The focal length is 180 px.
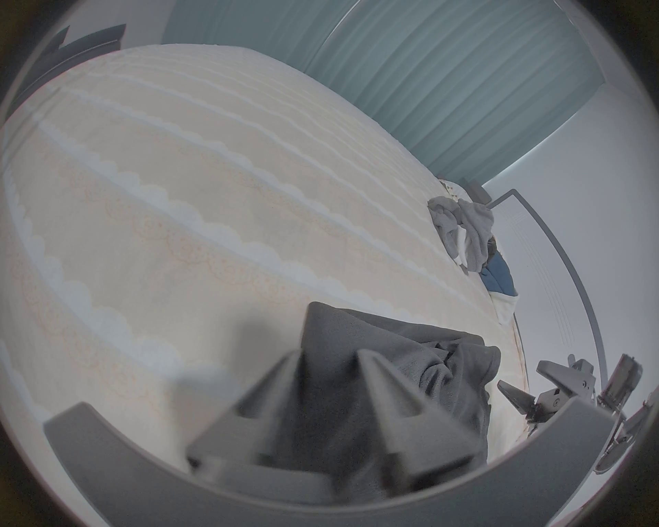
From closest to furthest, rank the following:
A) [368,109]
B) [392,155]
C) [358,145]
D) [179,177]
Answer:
[179,177] < [358,145] < [392,155] < [368,109]

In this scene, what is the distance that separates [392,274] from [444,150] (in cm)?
155.3

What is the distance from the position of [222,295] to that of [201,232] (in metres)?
0.04

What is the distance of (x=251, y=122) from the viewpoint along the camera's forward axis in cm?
17.4

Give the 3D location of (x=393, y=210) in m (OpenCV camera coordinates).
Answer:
(0.103, -0.085, 0.265)

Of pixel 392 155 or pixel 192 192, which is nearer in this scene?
pixel 192 192

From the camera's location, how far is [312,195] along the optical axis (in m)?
0.17

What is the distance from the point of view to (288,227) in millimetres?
135

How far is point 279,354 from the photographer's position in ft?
0.30

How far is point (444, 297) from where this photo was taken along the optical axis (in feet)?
0.77

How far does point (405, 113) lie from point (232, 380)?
61.86 inches

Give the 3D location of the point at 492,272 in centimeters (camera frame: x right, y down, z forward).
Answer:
(54.6, 3.1, 46.2)

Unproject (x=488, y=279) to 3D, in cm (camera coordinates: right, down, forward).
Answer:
(53.5, 5.2, 46.7)

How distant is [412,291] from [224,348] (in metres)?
0.19

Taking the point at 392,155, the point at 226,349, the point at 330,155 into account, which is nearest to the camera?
the point at 226,349

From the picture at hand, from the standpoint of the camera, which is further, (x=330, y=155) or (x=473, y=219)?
(x=473, y=219)

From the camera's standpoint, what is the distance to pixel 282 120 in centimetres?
21.6

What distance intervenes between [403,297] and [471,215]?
37.3cm

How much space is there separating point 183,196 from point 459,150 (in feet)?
5.64

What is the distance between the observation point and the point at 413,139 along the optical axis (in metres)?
1.12

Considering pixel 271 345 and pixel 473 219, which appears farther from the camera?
pixel 473 219

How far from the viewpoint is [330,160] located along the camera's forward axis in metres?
0.23

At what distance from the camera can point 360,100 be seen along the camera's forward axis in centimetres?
97.7
